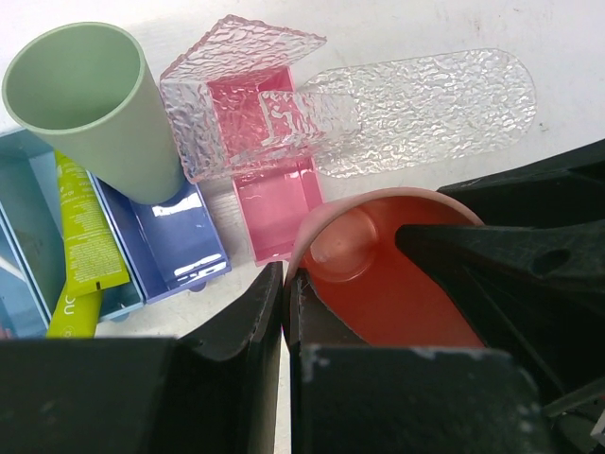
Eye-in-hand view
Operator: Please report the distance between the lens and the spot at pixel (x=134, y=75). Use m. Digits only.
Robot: 0.265
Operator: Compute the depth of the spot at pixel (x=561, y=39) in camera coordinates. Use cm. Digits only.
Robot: 43.9
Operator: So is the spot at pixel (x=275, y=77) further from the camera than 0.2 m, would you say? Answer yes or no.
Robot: yes
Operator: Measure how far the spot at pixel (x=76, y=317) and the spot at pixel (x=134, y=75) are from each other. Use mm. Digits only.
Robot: 190
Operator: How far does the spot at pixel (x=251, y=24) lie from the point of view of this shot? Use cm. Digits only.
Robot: 23.0
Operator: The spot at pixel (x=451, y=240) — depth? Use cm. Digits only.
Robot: 12.4
